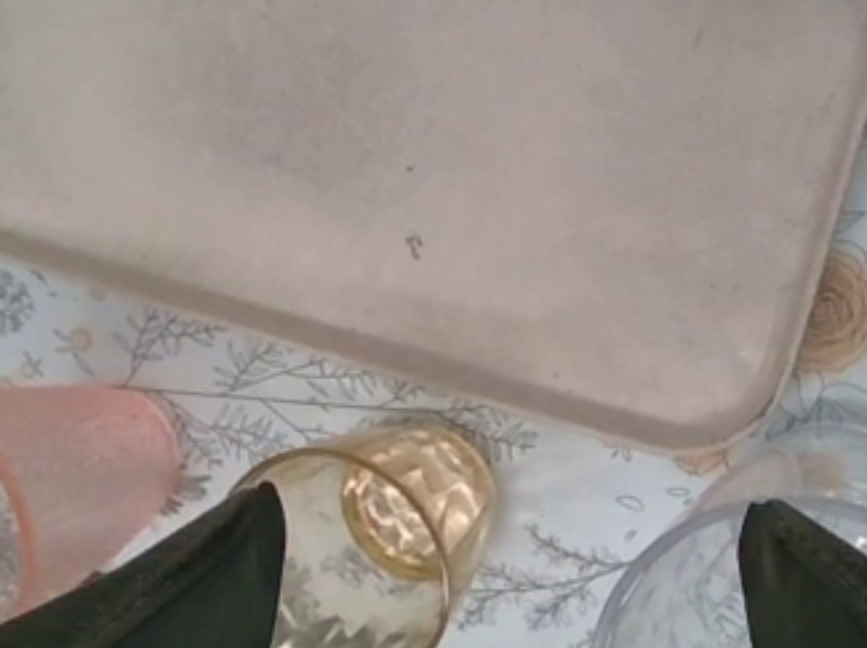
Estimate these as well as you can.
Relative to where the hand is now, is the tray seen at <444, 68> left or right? left
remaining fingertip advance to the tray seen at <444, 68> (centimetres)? about 21.1 cm
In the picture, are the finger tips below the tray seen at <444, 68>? yes
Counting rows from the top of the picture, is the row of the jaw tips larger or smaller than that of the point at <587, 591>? smaller
